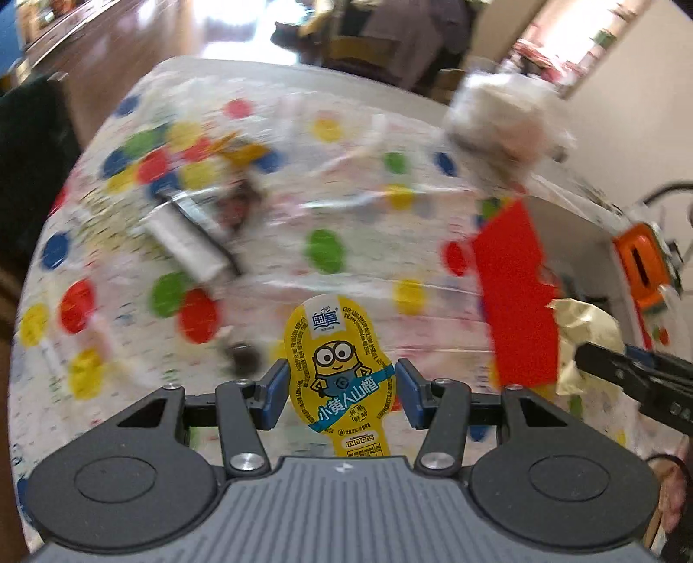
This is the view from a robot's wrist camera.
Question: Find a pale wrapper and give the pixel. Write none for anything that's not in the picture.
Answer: (583, 329)

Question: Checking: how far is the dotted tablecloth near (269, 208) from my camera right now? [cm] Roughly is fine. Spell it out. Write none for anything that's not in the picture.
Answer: Thirty-three centimetres.

